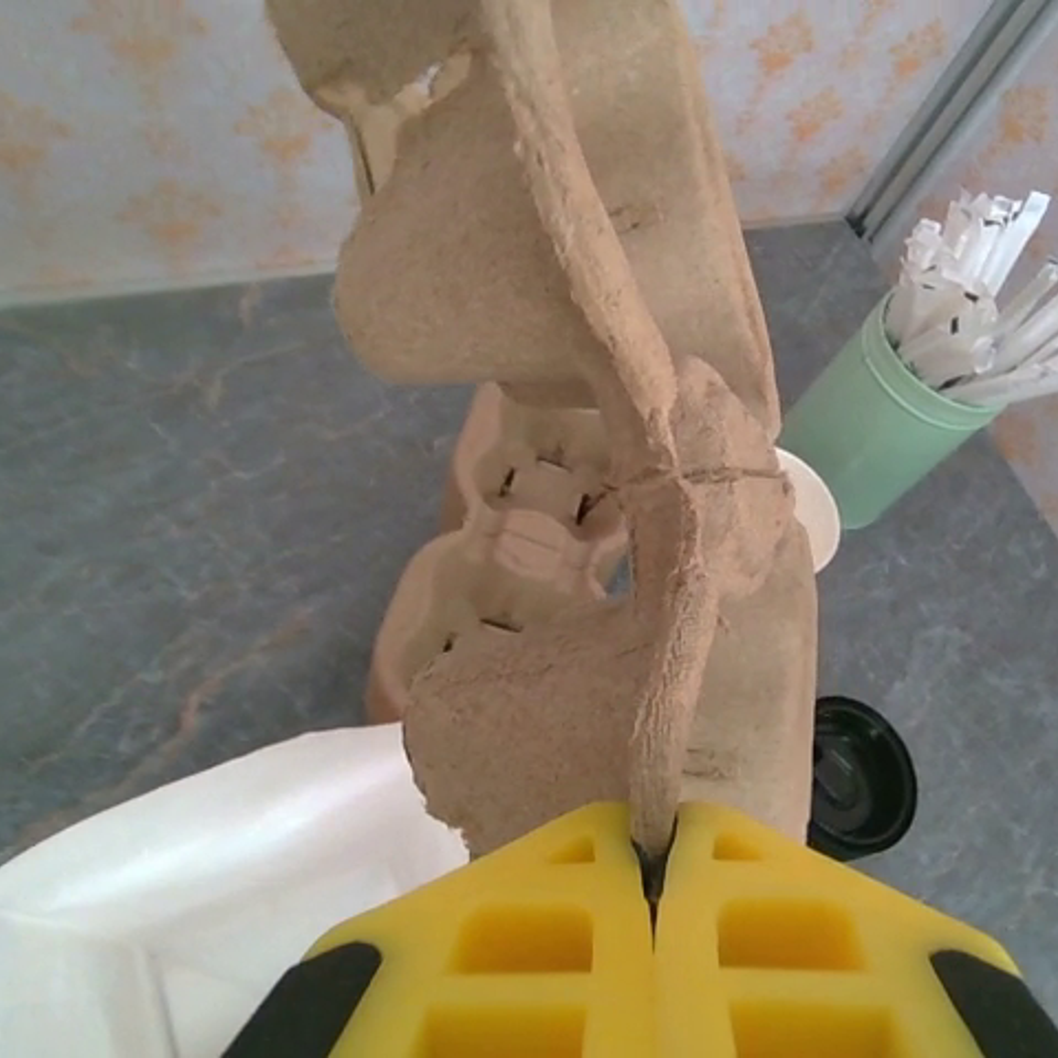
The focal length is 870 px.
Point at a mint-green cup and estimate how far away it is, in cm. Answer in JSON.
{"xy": [869, 428], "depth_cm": 56.1}
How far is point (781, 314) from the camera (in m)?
0.748
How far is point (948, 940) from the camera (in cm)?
6.4
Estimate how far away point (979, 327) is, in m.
0.465
